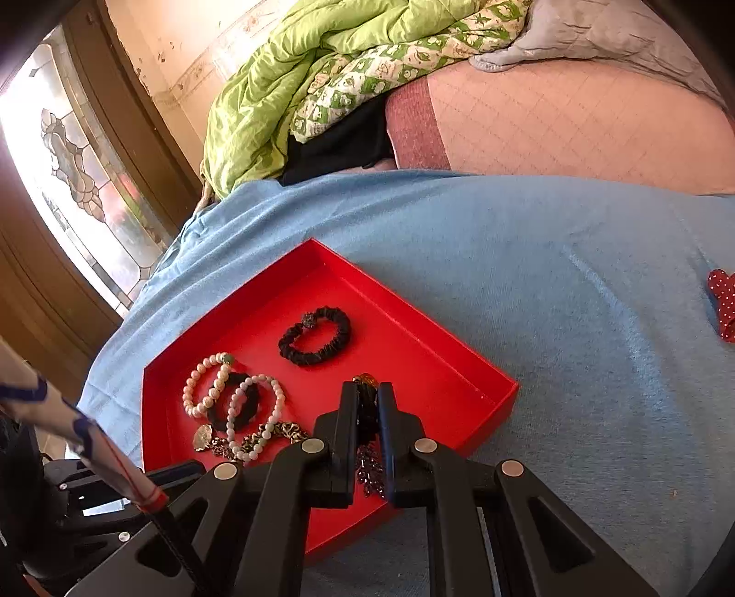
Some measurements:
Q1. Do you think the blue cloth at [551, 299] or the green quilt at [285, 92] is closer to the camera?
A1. the blue cloth

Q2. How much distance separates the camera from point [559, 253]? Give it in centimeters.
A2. about 19.3 cm

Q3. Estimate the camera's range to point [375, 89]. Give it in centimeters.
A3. about 35.0 cm

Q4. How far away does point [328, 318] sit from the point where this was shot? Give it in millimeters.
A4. about 225 mm

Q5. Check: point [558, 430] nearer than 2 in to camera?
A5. nope

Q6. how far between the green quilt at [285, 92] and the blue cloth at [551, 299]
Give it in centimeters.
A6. about 57.1 cm

